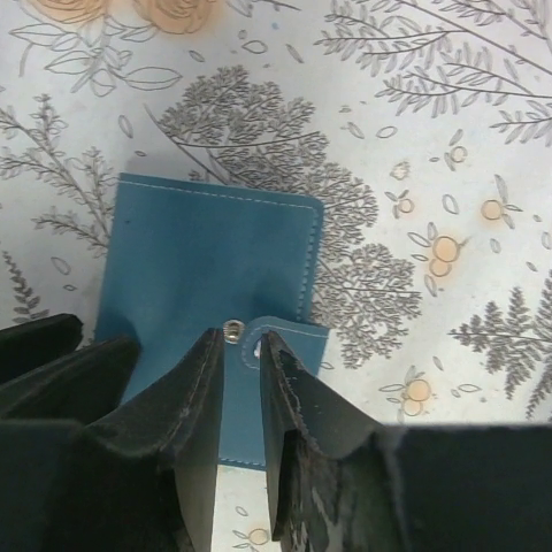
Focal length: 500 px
Operator: How far ahead of the fingertips is the flower-patterned table covering at (495, 127), measured along the gripper's pointing direction, in mm?
Robot: 89
Operator: Sideways move to line up with the flower-patterned table covering at (495, 127), please. Use mm. Positive means right.
Robot: +99
